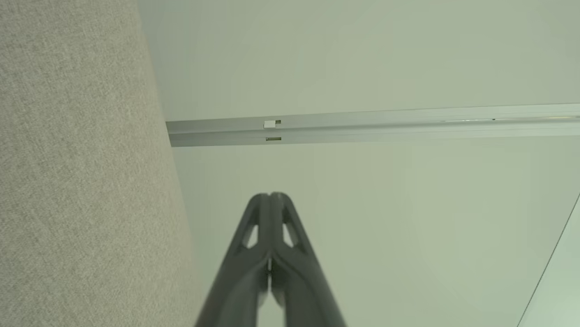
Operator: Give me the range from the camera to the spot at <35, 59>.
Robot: 17.5 cm
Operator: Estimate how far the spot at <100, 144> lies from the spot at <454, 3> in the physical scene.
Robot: 56.8 cm
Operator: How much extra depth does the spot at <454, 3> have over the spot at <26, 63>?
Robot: 40.1 cm
